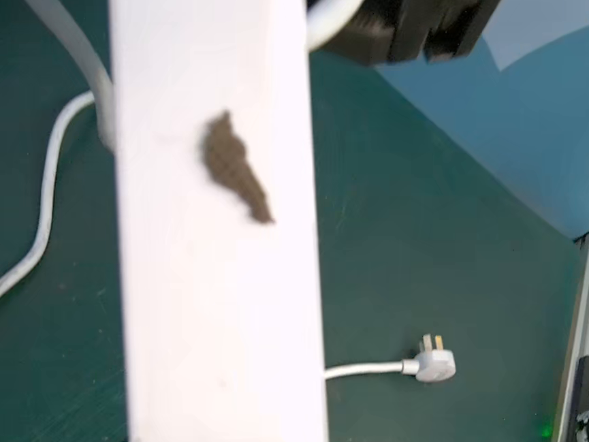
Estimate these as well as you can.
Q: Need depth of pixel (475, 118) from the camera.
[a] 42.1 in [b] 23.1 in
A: b
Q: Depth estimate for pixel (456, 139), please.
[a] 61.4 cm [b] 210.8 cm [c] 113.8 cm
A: a
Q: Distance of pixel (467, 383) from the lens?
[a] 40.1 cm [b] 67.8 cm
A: a
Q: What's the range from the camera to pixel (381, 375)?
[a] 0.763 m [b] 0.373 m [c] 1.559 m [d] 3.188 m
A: b
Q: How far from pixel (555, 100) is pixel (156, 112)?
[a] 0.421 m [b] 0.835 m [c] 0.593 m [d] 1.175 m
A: c
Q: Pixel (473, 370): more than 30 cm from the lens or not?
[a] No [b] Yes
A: b
